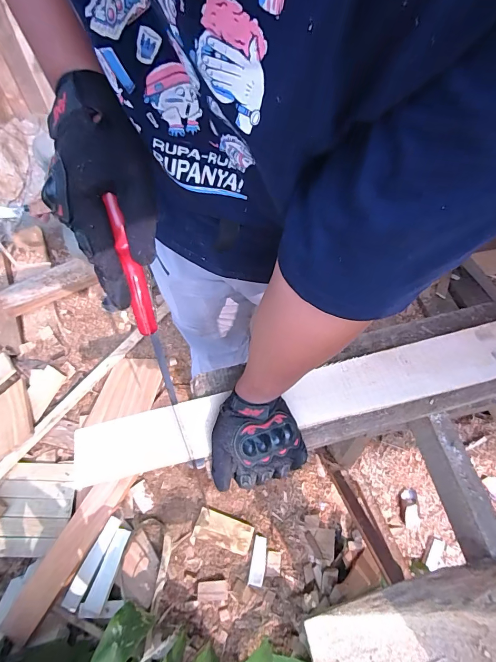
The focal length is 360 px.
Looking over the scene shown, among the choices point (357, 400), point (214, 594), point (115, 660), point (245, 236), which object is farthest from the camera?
point (214, 594)

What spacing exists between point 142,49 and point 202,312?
0.497 metres

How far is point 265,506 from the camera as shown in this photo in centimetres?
107.2

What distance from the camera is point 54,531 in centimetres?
108.9

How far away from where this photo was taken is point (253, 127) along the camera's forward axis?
20.2 cm

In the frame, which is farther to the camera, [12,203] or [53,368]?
[12,203]

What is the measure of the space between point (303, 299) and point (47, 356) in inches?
51.76

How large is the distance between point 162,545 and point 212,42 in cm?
117.3

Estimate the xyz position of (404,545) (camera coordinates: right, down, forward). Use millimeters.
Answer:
(506, 693, 1152)

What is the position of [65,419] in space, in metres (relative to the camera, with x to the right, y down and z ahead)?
(-0.629, 0.304, 1.230)

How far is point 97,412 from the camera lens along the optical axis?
1177mm

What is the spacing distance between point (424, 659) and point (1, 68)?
7.743 ft

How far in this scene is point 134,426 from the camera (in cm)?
53.8

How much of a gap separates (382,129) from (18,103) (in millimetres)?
2138

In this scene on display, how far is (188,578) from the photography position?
3.330 feet

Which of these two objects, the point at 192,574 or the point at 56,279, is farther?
the point at 56,279

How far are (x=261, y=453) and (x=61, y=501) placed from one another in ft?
3.108

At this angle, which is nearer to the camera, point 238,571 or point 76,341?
point 238,571

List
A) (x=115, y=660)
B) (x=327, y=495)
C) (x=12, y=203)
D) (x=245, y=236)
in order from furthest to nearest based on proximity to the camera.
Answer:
(x=12, y=203) > (x=327, y=495) > (x=115, y=660) > (x=245, y=236)

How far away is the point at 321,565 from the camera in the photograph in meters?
1.055

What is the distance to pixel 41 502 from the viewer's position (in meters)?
1.122

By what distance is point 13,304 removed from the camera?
4.375 ft

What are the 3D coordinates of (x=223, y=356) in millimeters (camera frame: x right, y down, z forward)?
(-62, 64, 908)
